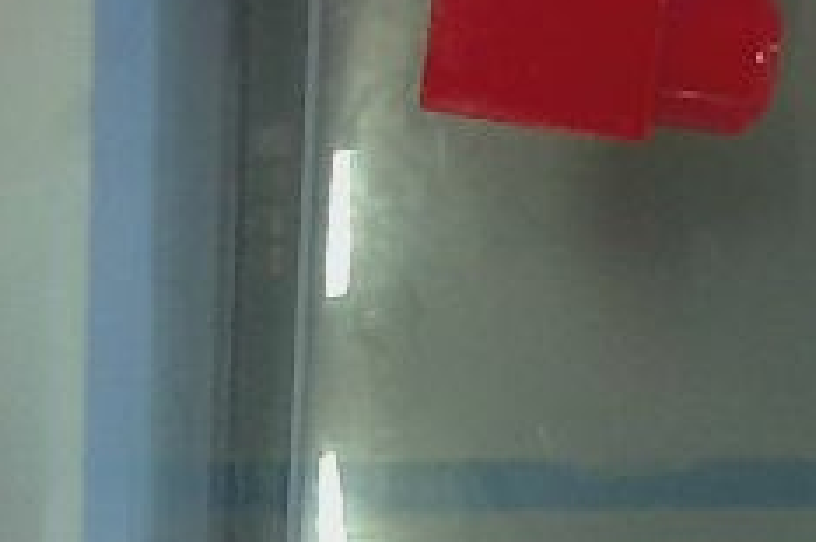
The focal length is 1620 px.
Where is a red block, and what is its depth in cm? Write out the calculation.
Location: (565, 29)
Edges: (432, 9), (774, 66)
Size in the image = sqrt((774 - 432)**2 + (66 - 9)**2) = 347 px
Physical size ~ 5.5 cm
Depth = focal length * physical size / size in the image = 1620 * 5.5 / 347 = 25.7 cm
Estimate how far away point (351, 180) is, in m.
0.290
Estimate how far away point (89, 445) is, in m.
0.235
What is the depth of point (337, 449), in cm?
30.1
